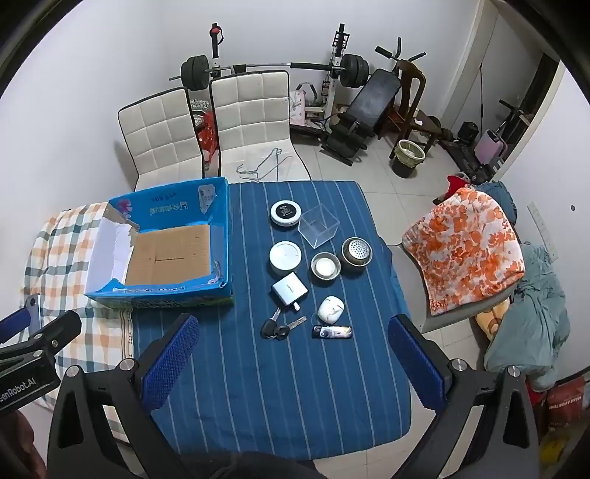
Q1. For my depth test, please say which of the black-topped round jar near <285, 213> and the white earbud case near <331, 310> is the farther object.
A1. black-topped round jar

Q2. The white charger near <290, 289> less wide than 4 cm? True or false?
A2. false

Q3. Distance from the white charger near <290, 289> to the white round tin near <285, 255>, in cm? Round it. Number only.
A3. 7

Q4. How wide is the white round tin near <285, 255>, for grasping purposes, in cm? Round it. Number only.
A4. 7

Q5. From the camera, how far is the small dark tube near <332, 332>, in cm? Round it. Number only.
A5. 42

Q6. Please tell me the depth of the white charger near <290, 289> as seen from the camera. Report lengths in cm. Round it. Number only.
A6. 44

